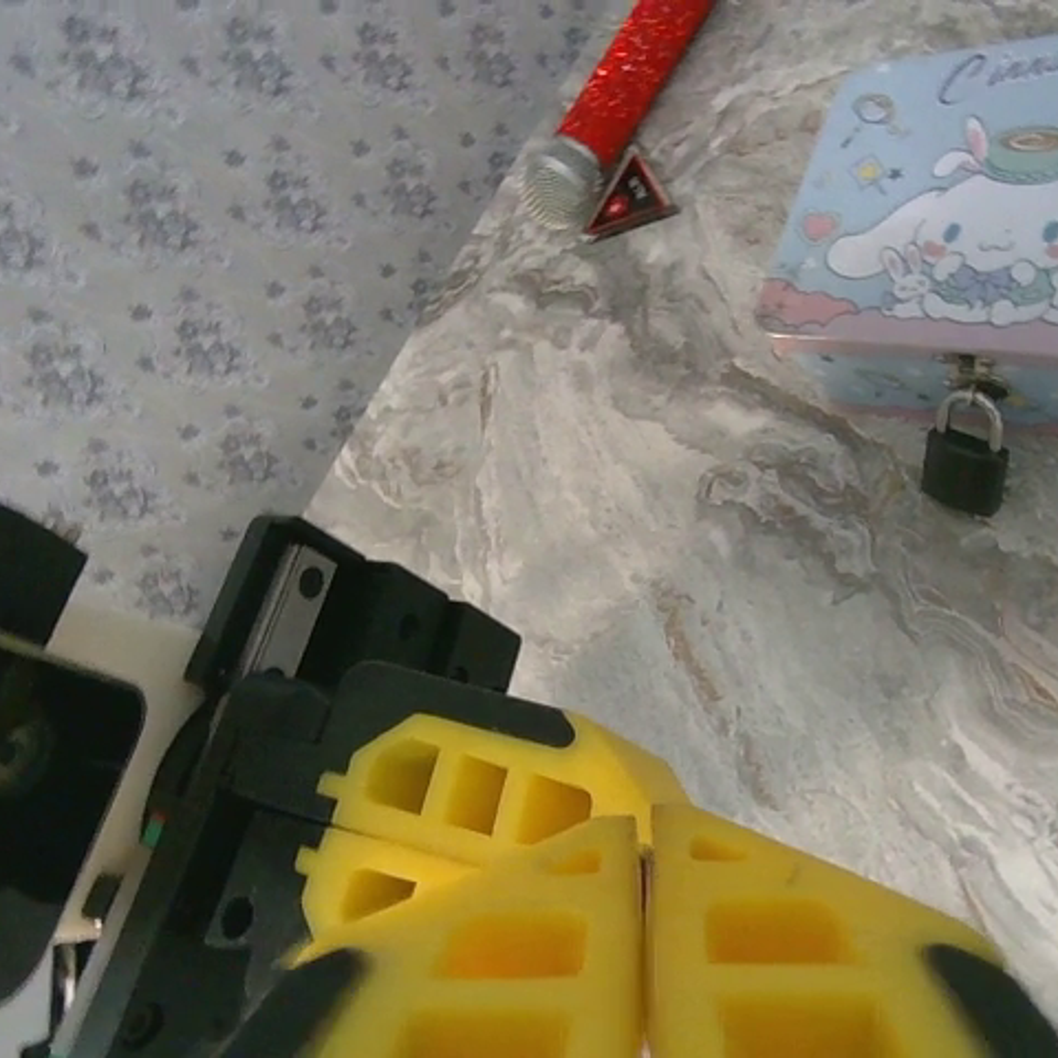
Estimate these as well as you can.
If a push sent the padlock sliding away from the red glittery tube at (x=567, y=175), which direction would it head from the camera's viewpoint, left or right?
Right
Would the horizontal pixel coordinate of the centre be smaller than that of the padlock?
Yes
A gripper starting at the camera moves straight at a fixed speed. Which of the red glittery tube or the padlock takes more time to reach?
The red glittery tube
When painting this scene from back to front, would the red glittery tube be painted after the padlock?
No
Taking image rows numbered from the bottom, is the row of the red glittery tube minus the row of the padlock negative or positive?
Positive
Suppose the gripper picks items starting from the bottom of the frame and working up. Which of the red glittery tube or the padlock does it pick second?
The red glittery tube
